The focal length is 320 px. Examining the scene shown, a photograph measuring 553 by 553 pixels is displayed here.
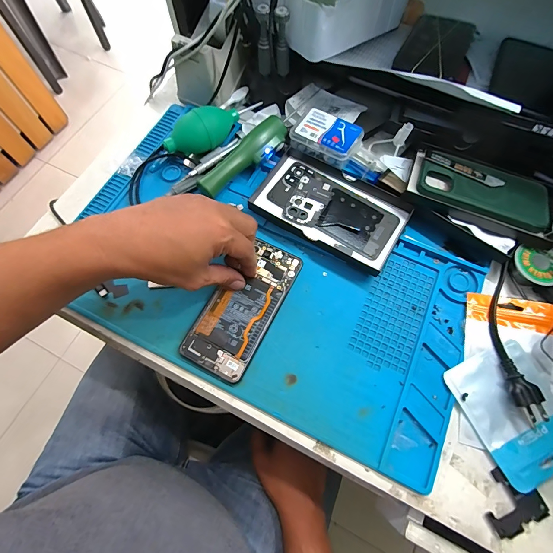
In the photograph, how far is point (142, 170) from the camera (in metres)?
0.419

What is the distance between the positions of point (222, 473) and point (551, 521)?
388mm

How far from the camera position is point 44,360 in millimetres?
1043

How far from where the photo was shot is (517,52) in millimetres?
437

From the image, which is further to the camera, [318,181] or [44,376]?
[44,376]

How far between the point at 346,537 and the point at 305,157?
1049mm

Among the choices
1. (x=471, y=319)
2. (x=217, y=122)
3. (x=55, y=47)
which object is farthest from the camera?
(x=55, y=47)

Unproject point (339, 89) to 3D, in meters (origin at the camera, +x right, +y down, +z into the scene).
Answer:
(0.097, -0.290, 0.490)

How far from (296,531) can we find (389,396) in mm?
222

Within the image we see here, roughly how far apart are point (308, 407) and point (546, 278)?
299mm

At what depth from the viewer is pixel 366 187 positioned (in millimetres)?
408

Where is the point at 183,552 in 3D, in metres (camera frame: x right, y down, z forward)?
(-0.080, 0.239, 0.274)

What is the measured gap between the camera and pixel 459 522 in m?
0.289

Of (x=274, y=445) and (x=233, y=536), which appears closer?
(x=233, y=536)

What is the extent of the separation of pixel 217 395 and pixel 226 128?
0.331 metres

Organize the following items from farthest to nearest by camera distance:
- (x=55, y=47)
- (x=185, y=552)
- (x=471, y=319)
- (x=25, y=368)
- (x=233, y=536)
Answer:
(x=55, y=47) → (x=25, y=368) → (x=471, y=319) → (x=233, y=536) → (x=185, y=552)

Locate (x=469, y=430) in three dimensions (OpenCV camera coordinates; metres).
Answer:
(0.191, 0.153, 0.313)

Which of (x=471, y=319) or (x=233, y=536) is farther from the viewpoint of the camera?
(x=471, y=319)

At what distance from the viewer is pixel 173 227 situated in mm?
269

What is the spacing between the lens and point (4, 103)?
3.943 ft

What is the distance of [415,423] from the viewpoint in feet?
1.034

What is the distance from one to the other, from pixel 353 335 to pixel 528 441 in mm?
190

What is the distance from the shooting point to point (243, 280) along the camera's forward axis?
35.1 cm
